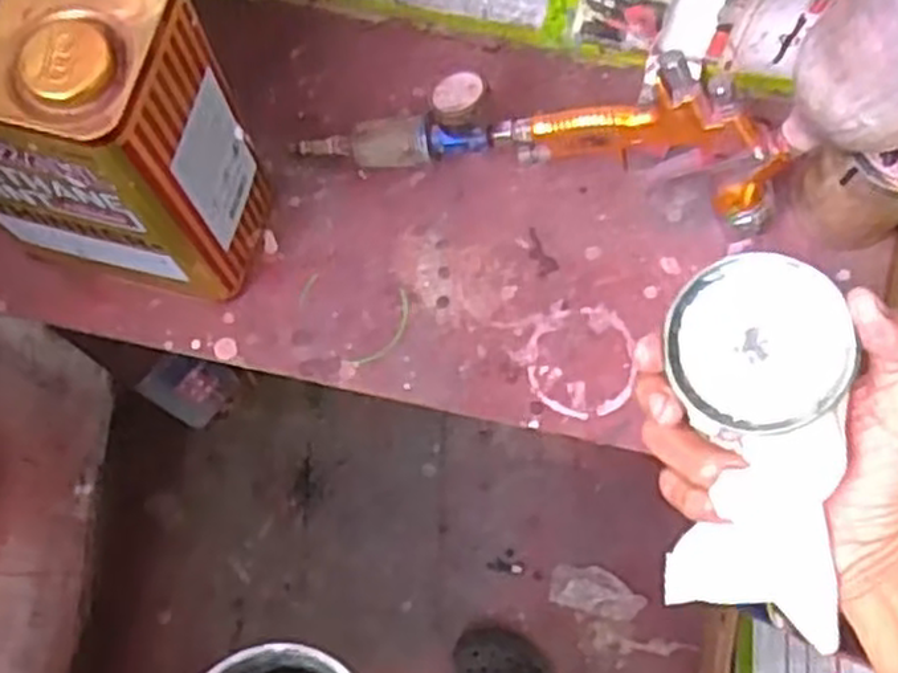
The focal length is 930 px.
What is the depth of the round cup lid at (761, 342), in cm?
39.6
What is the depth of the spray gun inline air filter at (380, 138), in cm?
64.7
